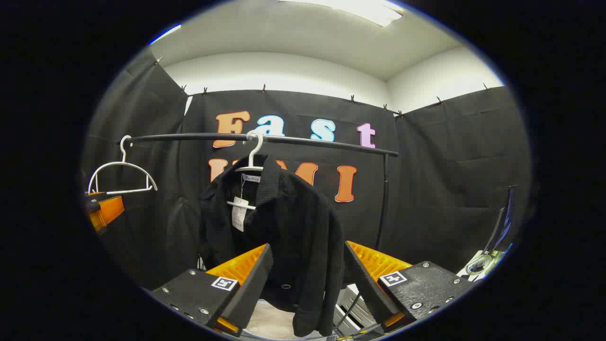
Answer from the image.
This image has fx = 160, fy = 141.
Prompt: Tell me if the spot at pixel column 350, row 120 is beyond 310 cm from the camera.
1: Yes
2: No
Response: 2

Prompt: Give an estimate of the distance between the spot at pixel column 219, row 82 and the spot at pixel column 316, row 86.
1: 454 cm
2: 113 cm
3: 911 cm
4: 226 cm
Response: 2

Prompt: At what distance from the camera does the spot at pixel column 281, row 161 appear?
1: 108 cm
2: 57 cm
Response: 1

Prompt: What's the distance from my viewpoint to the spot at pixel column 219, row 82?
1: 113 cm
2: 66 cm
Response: 1

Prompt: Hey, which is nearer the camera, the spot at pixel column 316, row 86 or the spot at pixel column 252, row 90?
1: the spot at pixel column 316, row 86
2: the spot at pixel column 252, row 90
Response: 2

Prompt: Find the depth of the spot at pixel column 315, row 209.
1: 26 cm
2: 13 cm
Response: 1

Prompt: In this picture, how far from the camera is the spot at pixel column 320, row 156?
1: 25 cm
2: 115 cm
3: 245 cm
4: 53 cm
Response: 2

